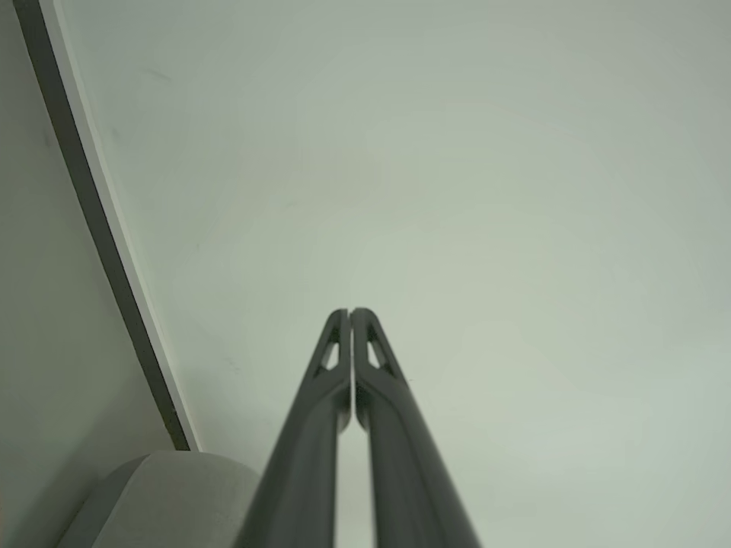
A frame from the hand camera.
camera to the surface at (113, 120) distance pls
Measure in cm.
57.3 cm

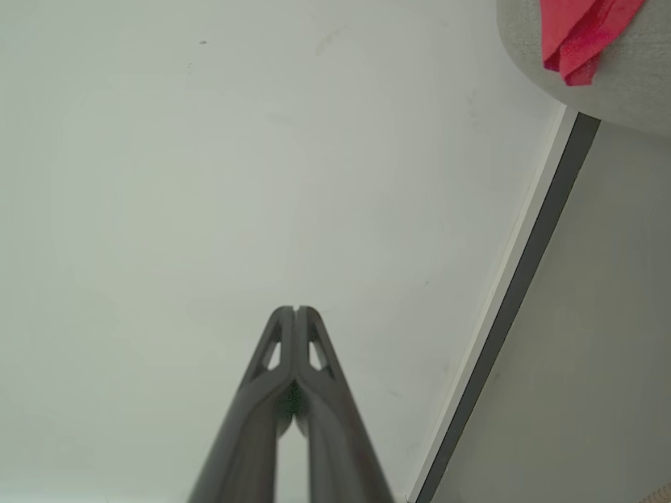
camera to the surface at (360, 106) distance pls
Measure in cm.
59.0 cm

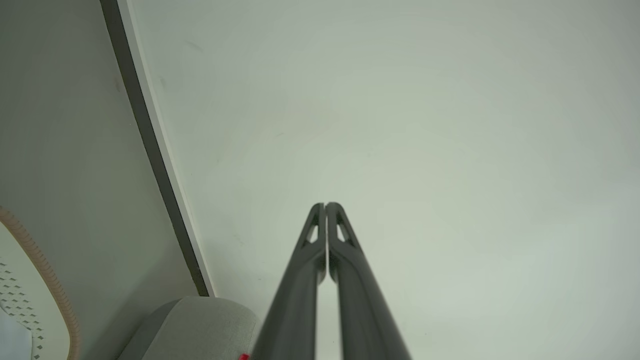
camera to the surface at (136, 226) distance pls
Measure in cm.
64.2 cm

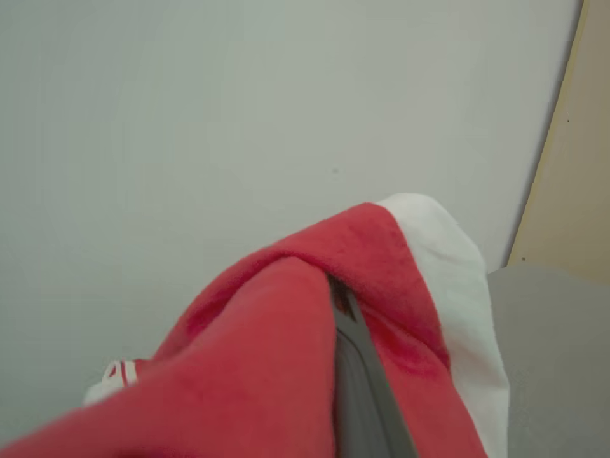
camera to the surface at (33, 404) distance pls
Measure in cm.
46.2 cm

